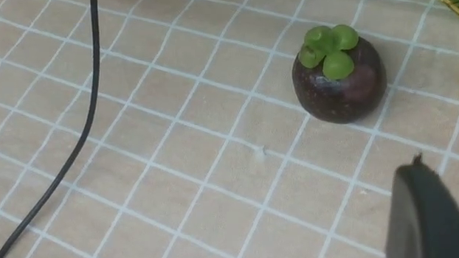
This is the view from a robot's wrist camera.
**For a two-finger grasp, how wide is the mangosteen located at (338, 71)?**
Approximately 6.1cm

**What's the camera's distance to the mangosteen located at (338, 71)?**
Approximately 43.5cm

